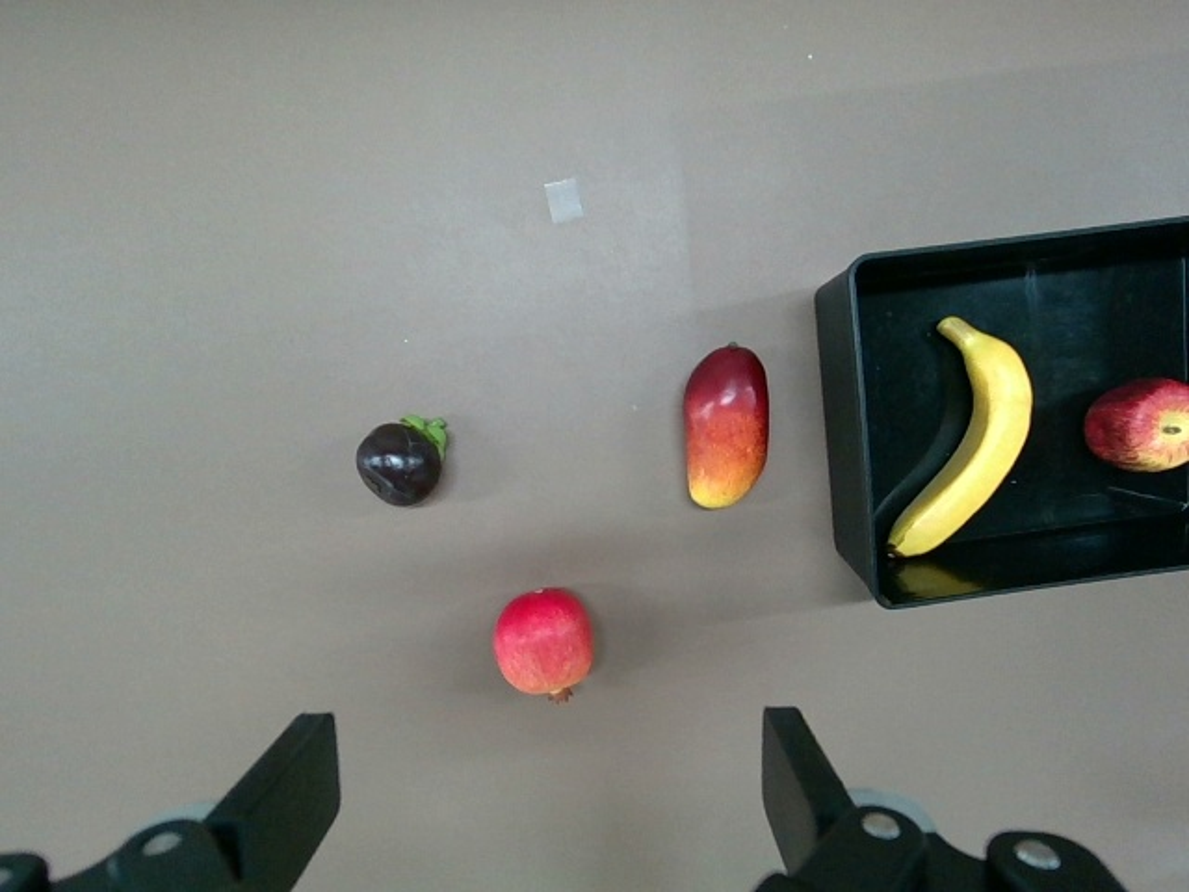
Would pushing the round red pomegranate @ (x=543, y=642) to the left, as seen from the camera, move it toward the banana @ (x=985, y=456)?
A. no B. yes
A. no
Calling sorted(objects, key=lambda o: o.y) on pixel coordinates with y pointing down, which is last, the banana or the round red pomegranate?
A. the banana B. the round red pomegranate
B. the round red pomegranate
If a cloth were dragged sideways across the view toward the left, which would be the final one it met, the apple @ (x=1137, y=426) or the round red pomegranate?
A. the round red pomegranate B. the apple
A. the round red pomegranate
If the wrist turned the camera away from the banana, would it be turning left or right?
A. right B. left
B. left
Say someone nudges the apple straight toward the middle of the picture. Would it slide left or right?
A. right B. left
B. left
